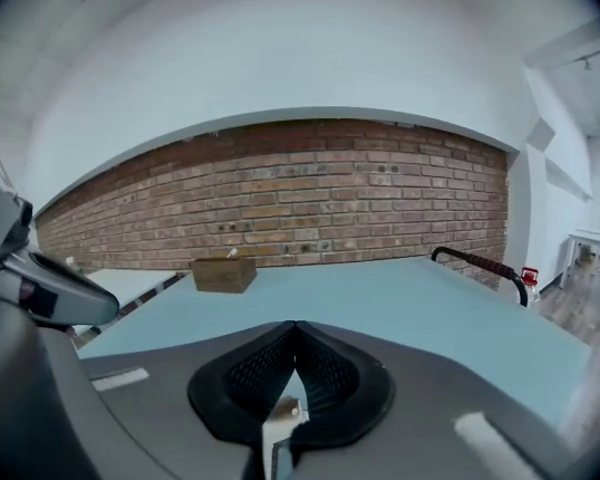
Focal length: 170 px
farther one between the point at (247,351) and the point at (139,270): the point at (139,270)
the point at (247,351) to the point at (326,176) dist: 731 mm
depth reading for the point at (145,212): 721 mm
